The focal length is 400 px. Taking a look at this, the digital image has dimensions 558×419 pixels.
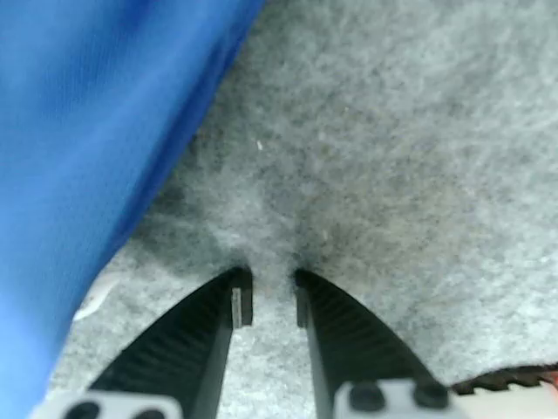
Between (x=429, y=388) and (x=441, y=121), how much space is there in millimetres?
73

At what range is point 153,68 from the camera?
98mm

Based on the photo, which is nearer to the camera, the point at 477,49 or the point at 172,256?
the point at 477,49

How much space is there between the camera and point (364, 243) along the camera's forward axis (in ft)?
0.462

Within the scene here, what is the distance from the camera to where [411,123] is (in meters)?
0.116

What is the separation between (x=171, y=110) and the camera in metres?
0.099

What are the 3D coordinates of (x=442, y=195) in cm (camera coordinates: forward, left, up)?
(13.0, -5.6, 0.4)

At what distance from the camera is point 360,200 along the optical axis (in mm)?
131

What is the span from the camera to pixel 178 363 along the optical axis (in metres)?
0.088

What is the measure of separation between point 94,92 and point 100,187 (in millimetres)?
23

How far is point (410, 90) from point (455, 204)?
4.4cm

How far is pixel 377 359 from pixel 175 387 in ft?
0.148

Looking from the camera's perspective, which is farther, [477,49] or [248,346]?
[248,346]

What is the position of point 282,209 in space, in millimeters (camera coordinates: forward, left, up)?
(134, -4, -1)

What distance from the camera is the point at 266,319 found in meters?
0.162

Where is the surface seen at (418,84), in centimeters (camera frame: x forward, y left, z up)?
(11.0, -4.0, 3.4)

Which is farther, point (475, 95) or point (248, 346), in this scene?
point (248, 346)

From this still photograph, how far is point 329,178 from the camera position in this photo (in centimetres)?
12.7

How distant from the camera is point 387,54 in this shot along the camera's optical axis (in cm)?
10.5

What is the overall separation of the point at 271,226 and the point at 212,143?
3.6cm
